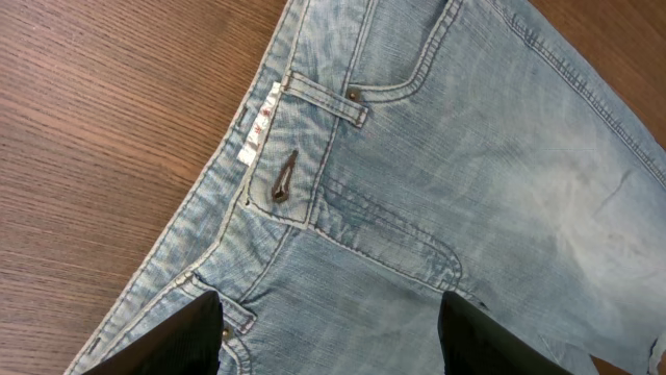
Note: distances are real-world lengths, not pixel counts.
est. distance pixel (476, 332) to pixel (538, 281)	25.4cm
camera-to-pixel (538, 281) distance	27.9cm
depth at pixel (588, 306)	31.2cm
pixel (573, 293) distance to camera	30.1cm
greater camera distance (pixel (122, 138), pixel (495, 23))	pixel (495, 23)
